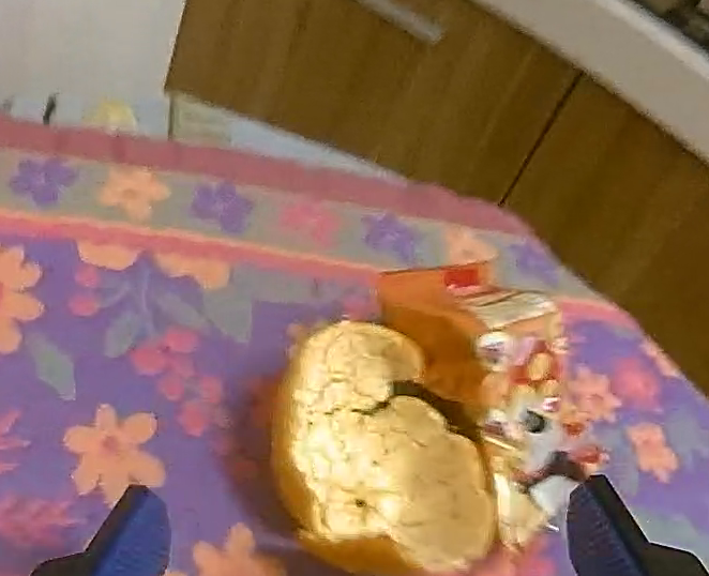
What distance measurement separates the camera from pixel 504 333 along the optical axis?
0.202m

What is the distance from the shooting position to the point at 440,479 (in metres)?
0.172

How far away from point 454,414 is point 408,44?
393 mm

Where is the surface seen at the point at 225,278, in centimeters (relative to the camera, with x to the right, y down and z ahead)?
(-4.8, -0.4, 24.0)

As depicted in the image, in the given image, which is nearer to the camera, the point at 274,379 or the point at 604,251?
the point at 274,379

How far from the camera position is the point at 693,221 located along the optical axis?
42.4 centimetres

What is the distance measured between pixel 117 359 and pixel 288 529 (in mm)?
76

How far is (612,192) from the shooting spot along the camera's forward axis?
457 millimetres

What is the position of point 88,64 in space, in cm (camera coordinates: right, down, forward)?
(-26.2, -22.2, 58.8)

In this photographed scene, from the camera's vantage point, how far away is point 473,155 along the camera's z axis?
0.516m

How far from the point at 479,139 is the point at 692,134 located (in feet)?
0.561

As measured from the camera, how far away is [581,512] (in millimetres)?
105

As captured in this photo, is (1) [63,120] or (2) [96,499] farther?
(1) [63,120]

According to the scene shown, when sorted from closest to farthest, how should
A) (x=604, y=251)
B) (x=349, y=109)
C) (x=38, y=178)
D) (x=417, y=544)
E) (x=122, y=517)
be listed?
(x=122, y=517), (x=417, y=544), (x=38, y=178), (x=604, y=251), (x=349, y=109)

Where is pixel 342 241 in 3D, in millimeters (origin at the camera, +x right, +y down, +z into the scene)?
(-5, -20, 277)

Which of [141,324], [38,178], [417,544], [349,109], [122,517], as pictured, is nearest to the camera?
[122,517]

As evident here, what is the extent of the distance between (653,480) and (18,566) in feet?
0.755

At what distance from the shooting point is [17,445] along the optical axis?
0.166 m

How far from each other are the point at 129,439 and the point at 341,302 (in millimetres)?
100

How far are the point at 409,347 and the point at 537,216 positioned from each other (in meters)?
0.336

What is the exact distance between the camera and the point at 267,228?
0.267 metres

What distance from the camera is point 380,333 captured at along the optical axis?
199 mm

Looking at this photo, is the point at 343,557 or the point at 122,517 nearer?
the point at 122,517
